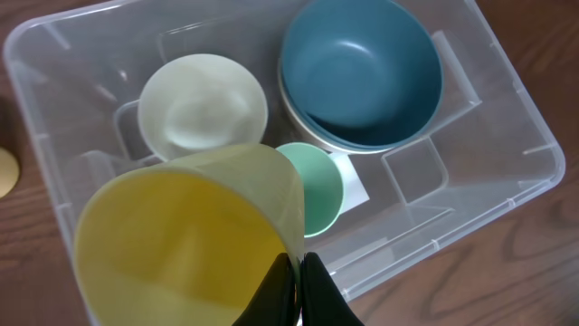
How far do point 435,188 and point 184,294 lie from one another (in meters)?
0.344

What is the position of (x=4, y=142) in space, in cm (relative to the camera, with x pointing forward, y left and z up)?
(31.3, 30.8, 2.3)

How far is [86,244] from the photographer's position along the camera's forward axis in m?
0.100

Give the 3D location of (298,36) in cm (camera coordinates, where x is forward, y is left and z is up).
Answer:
(29.9, -0.7, 12.9)

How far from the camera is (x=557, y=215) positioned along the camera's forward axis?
40.5 cm

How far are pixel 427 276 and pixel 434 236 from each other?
6.21 inches

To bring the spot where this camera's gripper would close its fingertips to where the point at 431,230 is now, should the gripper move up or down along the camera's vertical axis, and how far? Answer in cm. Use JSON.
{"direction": "down", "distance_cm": 2.3}

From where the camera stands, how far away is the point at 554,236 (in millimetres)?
398

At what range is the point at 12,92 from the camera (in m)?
0.324

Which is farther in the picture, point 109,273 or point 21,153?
point 21,153

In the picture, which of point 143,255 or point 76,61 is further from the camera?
point 76,61

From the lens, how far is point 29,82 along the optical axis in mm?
203

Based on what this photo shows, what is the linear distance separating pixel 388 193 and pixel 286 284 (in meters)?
0.321

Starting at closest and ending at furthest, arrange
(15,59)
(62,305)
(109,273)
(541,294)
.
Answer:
(109,273) < (15,59) < (62,305) < (541,294)

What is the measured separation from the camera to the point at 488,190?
0.298 meters

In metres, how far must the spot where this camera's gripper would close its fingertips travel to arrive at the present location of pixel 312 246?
0.252

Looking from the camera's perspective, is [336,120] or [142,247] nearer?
[142,247]

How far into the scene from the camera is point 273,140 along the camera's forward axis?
35.5cm

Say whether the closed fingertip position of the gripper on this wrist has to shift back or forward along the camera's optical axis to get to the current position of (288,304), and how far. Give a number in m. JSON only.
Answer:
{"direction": "back", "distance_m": 0.032}

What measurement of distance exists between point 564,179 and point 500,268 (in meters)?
0.172

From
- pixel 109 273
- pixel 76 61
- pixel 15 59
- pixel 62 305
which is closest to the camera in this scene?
pixel 109 273

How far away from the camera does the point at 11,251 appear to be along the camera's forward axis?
0.963ft

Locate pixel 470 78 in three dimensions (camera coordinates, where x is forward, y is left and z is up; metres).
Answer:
(0.308, -0.190, 0.090)

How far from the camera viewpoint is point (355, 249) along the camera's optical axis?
0.347 m

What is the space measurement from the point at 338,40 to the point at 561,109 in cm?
37.7

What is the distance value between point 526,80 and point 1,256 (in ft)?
2.309

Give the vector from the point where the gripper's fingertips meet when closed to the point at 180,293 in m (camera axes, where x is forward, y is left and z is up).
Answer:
(0.033, 0.048, -0.023)
